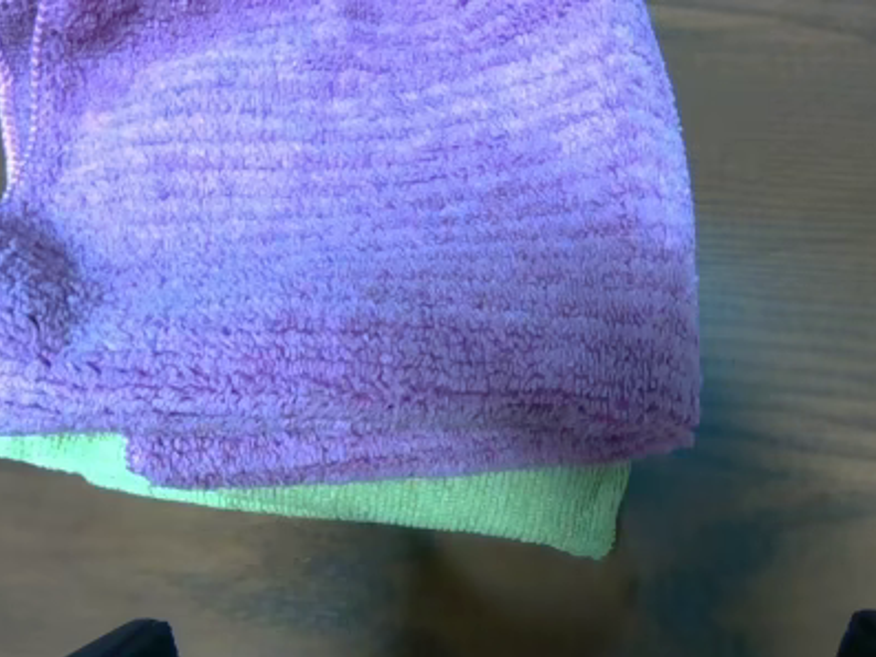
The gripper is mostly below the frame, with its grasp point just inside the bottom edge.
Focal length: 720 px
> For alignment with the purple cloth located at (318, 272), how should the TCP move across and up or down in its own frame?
3.5 cm left; 3.1 cm up
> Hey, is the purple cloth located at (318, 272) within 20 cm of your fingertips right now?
Yes
